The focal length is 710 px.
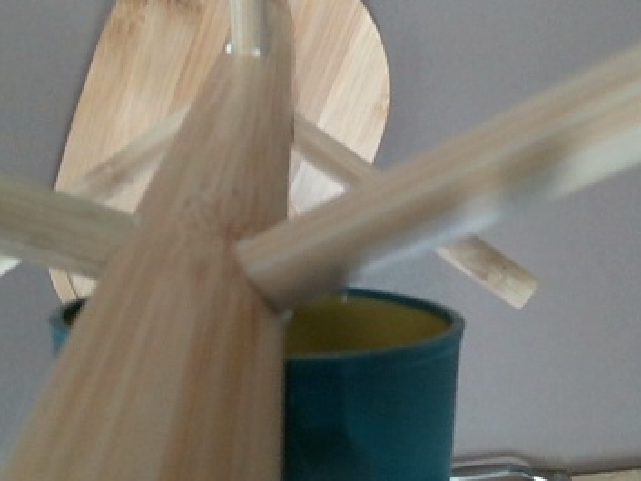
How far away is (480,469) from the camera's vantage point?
41.8cm

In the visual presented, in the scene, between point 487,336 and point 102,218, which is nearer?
point 102,218

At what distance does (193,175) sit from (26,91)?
253mm

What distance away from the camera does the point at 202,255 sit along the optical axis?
0.080 meters

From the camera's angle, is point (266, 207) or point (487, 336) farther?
point (487, 336)

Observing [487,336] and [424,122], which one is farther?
[487,336]

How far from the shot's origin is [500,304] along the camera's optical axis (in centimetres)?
37.5

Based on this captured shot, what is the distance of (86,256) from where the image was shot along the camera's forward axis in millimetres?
86

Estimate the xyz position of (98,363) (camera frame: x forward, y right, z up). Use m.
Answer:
(0.061, -0.019, -0.011)

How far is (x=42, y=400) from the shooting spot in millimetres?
60

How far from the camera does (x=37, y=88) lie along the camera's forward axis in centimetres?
31.9

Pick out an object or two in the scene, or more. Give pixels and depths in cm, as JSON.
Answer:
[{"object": "wooden peg rack", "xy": [186, 280], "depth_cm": 7.4}]

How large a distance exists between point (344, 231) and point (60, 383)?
3.2cm

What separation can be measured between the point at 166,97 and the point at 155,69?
0.041ft

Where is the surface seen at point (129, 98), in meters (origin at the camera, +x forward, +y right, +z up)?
(0.312, -0.084, 0.062)

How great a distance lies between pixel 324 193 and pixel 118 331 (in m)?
0.263

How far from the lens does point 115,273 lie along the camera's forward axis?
0.079 m

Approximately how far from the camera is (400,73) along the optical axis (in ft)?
1.054
